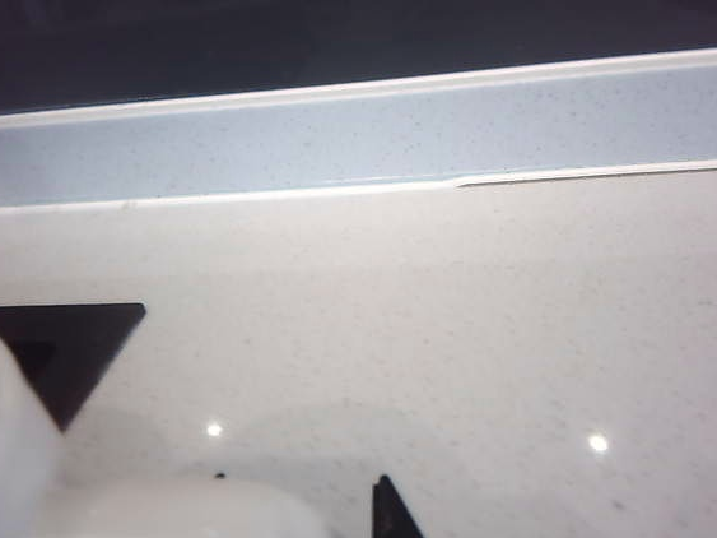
The depth at point [544, 497] is 15 centimeters.
Given point [563, 499] and point [557, 328], the farther one from the lens is point [557, 328].
The depth of point [41, 212] is 35 centimeters.
Point [473, 274] appears at a camera distance of 24 centimeters.
